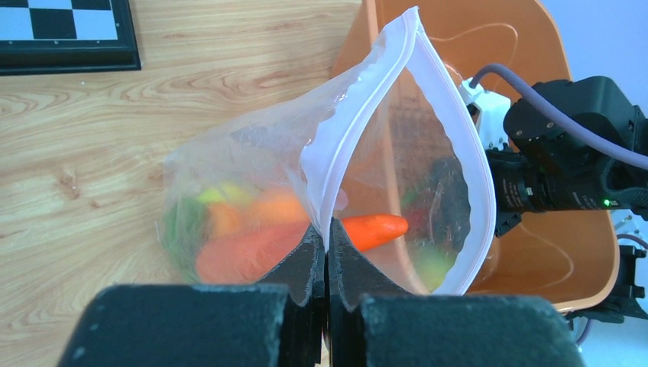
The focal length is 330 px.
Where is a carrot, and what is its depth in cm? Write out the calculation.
Location: (372, 229)
Edge pixels: (374, 215), (377, 246)
Span in pixels = √((377 − 374)² + (246 − 215)²) = 31 px
Actual span ≈ 1.8 cm
Distance = focal length × actual span / span in pixels = 330 × 1.8 / 31 = 19.2 cm
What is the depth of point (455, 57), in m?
0.520
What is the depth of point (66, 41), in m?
0.332
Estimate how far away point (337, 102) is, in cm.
13.1
